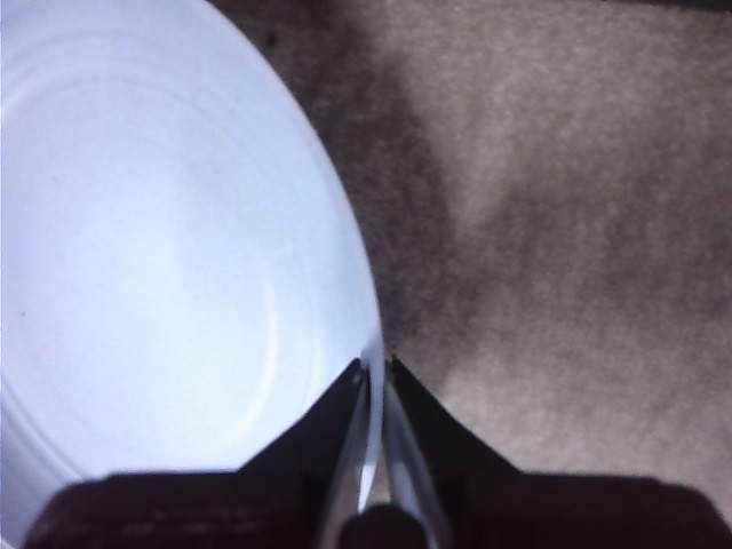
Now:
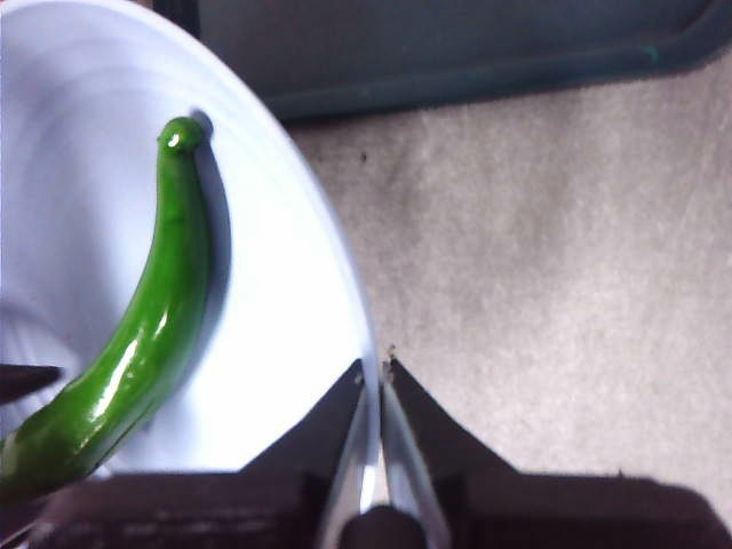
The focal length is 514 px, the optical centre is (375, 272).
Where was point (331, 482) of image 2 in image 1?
on the gripper
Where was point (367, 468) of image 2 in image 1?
moved
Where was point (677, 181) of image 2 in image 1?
out of view
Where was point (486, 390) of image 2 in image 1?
hidden
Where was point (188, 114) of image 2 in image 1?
out of view
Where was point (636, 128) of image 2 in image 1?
out of view
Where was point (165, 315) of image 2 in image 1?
out of view
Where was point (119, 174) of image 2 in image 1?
out of view
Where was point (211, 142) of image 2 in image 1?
out of view
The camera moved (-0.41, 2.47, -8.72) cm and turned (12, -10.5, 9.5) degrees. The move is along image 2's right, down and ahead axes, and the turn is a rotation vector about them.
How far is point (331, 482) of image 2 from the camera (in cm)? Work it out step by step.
In image 1: it moves with the camera, so can't triangulate
Estimated depth: about 7.9 cm
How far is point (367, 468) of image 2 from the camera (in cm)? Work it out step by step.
In image 1: it moved, so can't triangulate
Estimated depth: about 12.1 cm
